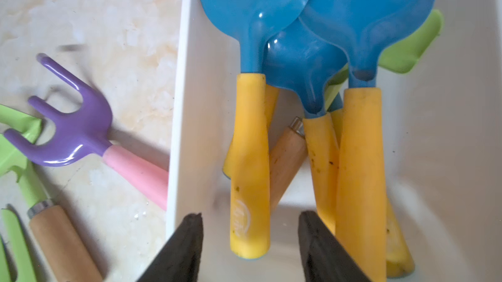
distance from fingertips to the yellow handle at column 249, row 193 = 25 millimeters
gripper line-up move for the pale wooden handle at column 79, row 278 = 138 millimeters left / 102 millimeters down
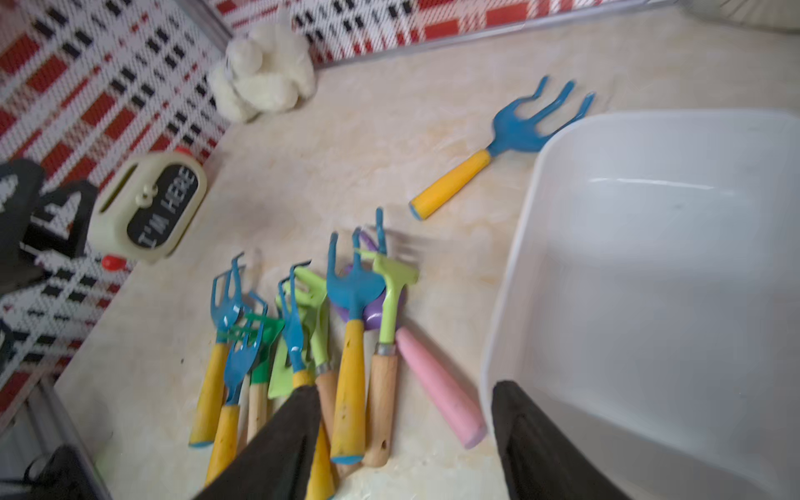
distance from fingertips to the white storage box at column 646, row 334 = 203 millimeters
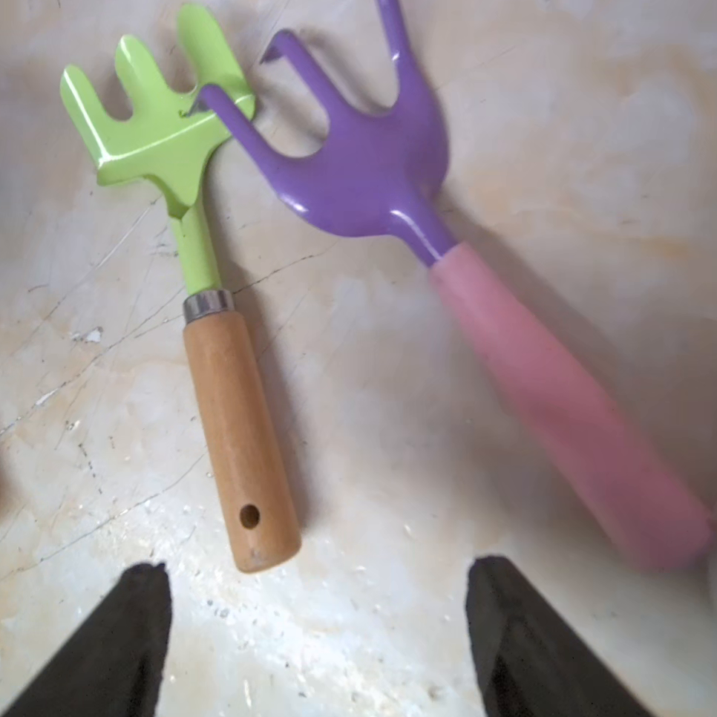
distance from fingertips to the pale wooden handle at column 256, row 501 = 65 millimeters
